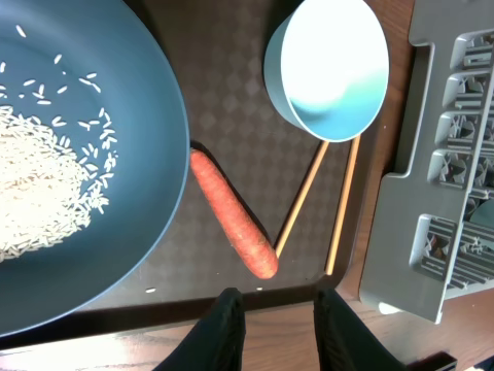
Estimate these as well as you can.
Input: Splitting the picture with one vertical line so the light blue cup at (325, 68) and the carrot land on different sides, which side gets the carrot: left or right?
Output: Left
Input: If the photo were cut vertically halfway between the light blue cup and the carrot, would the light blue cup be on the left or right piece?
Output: Right
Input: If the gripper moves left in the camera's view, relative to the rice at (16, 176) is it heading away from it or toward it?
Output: Toward it
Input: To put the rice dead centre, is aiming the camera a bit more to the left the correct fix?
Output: Yes
